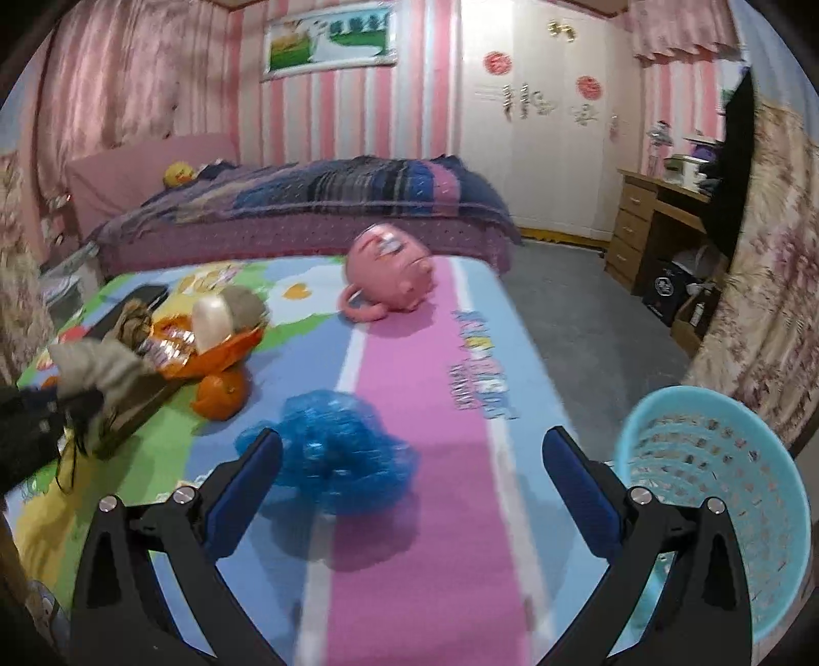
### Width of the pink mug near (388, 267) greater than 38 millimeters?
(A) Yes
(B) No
(A)

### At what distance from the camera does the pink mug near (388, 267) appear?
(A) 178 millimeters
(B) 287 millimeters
(B)

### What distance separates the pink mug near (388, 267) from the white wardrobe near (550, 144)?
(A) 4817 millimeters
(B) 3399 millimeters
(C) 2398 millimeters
(C)

